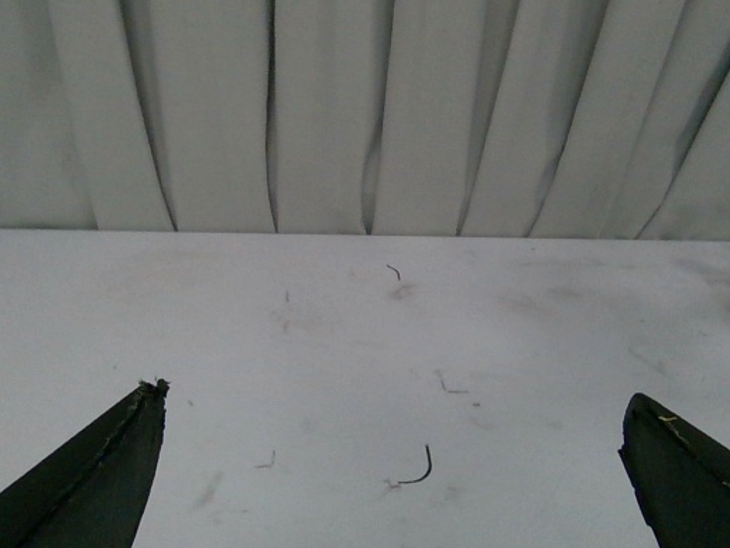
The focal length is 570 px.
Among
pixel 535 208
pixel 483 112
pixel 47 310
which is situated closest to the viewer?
pixel 47 310

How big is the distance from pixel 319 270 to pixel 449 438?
0.262 m

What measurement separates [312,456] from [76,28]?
1.467 ft

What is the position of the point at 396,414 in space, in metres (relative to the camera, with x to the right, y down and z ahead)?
(0.024, 0.111, 0.447)

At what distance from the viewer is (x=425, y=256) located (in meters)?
0.665

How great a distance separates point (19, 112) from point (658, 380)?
0.679 meters

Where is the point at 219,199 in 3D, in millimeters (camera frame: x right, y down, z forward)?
(-171, -87, 654)

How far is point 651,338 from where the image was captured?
0.555m

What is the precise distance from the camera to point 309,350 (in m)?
0.508

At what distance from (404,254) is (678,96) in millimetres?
330

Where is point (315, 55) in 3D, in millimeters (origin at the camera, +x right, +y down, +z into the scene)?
(-49, -215, 551)

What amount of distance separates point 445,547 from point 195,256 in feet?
1.378

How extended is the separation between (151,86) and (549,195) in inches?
18.02

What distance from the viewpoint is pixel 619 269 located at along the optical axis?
662mm

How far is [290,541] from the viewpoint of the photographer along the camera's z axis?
347 mm

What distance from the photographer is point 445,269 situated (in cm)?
64.2

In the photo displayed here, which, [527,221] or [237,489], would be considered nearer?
[237,489]

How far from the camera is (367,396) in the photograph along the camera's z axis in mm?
464

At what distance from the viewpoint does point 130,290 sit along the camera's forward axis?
57.3 centimetres

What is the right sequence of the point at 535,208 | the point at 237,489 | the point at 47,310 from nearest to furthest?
the point at 237,489, the point at 47,310, the point at 535,208

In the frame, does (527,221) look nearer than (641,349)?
No

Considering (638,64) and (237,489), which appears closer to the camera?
(237,489)

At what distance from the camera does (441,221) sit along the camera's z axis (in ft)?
2.254
